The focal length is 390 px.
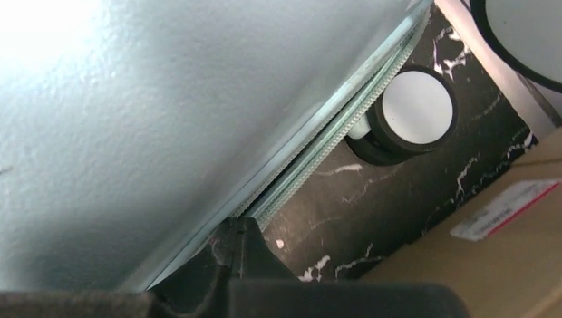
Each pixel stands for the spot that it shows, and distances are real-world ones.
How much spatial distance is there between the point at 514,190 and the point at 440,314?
247 millimetres

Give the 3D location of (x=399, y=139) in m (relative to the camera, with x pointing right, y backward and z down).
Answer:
(0.072, -0.248, -0.011)

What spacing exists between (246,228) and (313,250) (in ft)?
0.52

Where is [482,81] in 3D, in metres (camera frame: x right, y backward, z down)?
(0.147, -0.297, -0.056)

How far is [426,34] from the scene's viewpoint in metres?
0.30

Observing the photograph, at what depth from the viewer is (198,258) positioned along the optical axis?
0.10m

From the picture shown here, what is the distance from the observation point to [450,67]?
29.5 centimetres

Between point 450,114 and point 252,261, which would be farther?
point 450,114

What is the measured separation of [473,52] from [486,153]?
0.07 m

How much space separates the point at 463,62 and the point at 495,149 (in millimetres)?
68

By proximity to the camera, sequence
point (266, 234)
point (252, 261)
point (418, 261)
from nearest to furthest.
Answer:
point (252, 261)
point (418, 261)
point (266, 234)

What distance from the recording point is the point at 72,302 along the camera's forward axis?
0.102ft

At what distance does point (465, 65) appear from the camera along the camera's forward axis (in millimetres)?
297

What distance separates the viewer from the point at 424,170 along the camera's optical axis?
0.943 ft

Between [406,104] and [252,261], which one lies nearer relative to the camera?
[252,261]

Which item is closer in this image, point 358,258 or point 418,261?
point 418,261

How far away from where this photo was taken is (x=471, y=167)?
0.29 m

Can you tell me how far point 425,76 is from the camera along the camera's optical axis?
258 millimetres

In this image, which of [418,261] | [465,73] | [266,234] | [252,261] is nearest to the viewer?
[252,261]

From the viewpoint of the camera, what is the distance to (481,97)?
296mm

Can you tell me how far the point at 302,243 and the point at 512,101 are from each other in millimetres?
187

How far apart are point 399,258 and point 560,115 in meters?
0.16

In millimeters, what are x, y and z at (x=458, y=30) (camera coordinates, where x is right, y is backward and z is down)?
(129, -299, -94)
